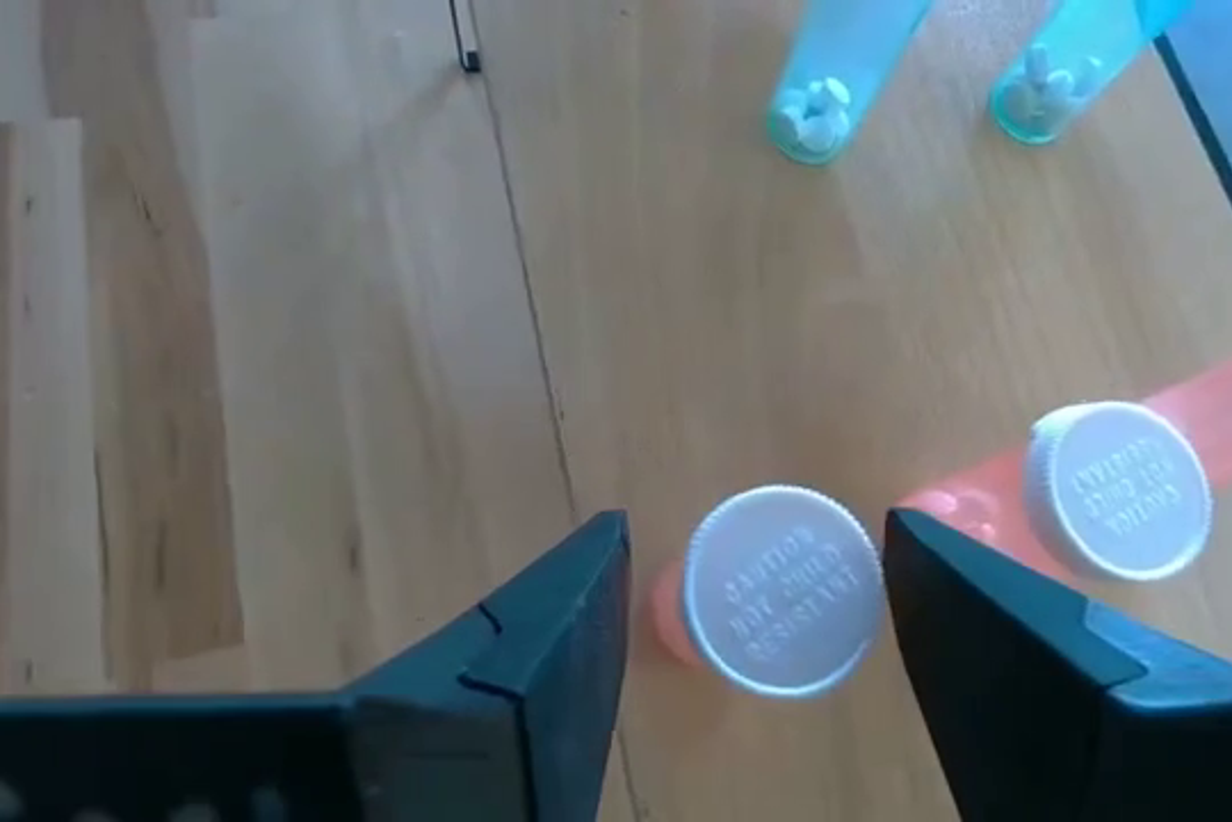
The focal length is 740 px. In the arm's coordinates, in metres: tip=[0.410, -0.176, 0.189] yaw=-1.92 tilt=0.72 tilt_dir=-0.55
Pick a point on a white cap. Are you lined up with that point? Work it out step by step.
White cap: at (783, 597)
Spot straight below the gripper: (771, 537)
Offset right in the image ≈ -0.003 m
Offset up in the image ≈ -0.010 m
Image right, in the arm's axes = (cos(yaw), sin(yaw)) = (cos(-1.92), sin(-1.92)) = (-0.342, -0.940)
Image up, in the arm's axes = (-sin(yaw), cos(yaw)) = (0.940, -0.342)
Move = offset right · image right + offset up · image up = -0.003 · (-0.342, -0.940) + (-0.010) · (0.940, -0.342) = (-0.008, 0.006) m
Target = tip + move = (0.410, -0.176) + (-0.008, 0.006) = (0.402, -0.170) m
Length of the move = √((-0.008)² + 0.006²) = 0.010 m
Lined up (within 0.02 m)? 0.010 < 0.02, so yes
